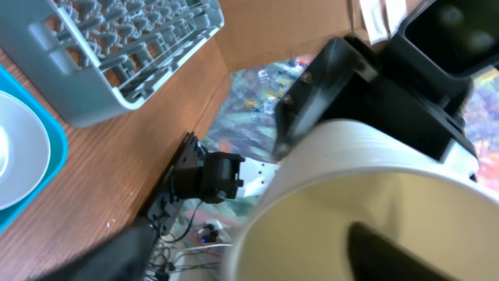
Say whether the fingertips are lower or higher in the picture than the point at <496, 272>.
higher

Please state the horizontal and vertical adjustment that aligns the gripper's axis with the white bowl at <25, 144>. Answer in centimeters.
25.4 centimeters left, 5.6 centimeters down

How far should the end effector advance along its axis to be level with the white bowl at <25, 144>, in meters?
0.181 meters

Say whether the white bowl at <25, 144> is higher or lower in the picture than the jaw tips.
higher

